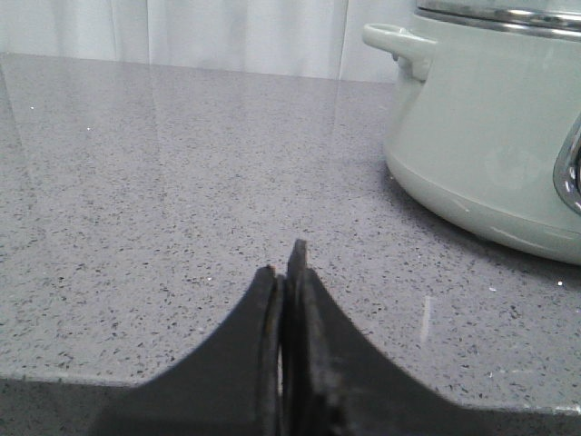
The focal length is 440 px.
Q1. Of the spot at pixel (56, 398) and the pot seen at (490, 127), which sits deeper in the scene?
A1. The pot seen at (490, 127).

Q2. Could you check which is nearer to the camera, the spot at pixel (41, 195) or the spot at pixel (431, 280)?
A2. The spot at pixel (431, 280).

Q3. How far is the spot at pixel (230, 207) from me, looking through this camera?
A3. Around 320 mm.

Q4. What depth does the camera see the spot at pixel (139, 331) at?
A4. Around 206 mm.

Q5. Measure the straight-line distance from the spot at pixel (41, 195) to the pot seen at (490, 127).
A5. Around 300 mm.

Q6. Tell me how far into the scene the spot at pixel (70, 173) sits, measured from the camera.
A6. Around 356 mm.

